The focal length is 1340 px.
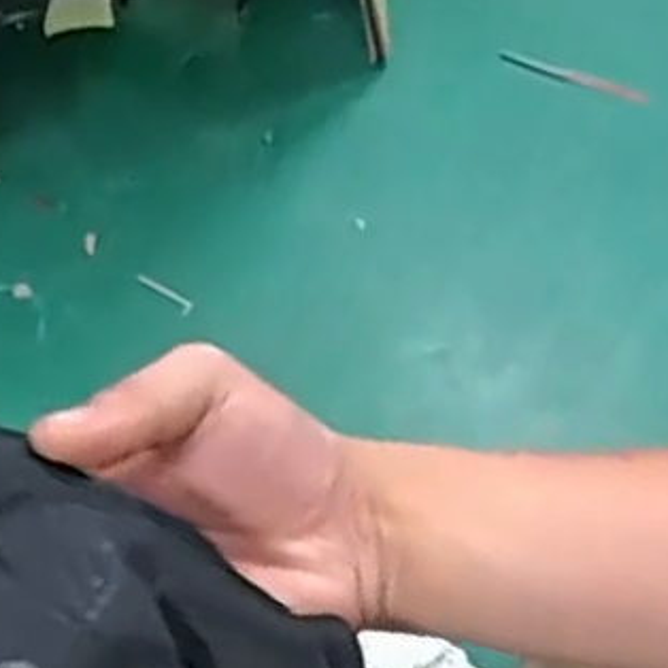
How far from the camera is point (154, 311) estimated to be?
1.166 m

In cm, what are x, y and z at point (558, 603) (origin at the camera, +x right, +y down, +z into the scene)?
(6.8, 8.1, 42.4)

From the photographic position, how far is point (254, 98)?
131.7 centimetres

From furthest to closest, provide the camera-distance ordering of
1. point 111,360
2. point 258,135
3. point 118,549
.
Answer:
1. point 258,135
2. point 111,360
3. point 118,549

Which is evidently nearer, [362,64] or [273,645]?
[273,645]

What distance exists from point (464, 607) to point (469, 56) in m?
0.995

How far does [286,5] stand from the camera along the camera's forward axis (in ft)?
4.547

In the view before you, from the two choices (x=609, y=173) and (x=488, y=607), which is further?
(x=609, y=173)

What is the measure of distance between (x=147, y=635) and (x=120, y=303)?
2.757 feet

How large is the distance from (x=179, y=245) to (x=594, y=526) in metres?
0.823

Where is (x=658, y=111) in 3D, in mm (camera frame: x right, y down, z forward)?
(350, -241, 1453)

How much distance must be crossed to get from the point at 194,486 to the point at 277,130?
92.8 cm

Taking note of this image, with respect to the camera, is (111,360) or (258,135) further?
(258,135)

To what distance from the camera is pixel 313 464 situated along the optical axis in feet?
1.367

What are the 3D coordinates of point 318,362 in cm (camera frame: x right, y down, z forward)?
(-1.4, 2.4, 116.9)

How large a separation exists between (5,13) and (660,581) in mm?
1099

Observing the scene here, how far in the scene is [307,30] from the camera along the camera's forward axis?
1.359m

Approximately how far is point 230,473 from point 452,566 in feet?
0.250

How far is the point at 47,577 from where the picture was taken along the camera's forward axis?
34.1 centimetres

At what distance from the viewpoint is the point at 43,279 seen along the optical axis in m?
1.178

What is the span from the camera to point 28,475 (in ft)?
1.166

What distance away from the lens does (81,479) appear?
0.363 m

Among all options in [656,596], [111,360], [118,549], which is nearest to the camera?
[118,549]
